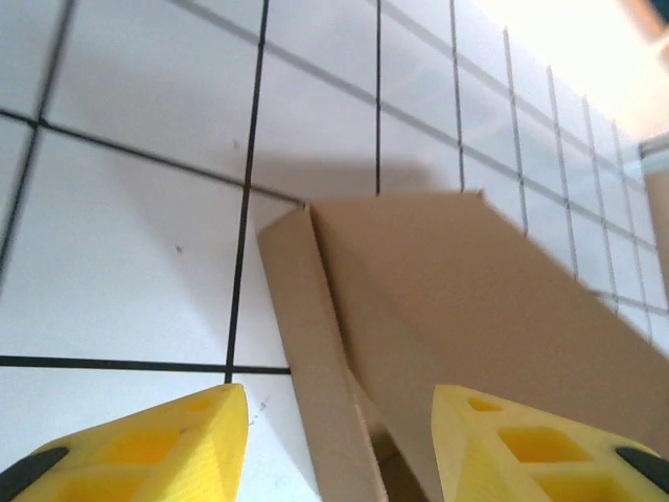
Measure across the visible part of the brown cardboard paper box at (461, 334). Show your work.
Actual span ≈ 17.5 cm
Edge pixels: (291, 368), (602, 306)
Apparent span = √((602 − 291)² + (368 − 306)²) = 317 px
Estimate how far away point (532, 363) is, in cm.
17.3
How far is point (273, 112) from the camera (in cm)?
25.8
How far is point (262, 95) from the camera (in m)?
0.255
